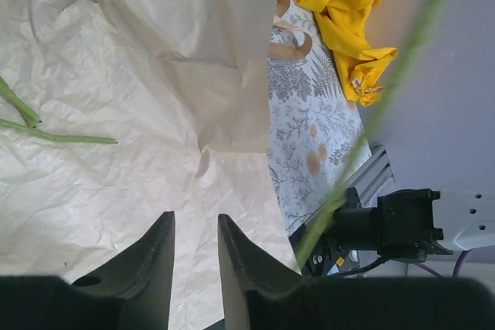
Input: Along the gripper's pointing direction, how far is the fingertip plane from the paper near (137,71)? Reply in plain English.
Output: Still 17.5cm.
Input: How far left or right of the fingertips is the paper near (137,71)? Reply in plain English.
Output: Should be 5.7cm to the left.
